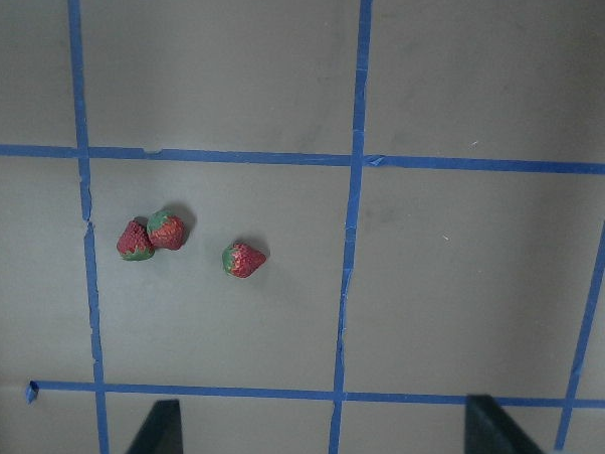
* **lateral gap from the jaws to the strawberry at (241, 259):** Left by 53mm.
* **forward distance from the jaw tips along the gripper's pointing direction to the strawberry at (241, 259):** 251mm.
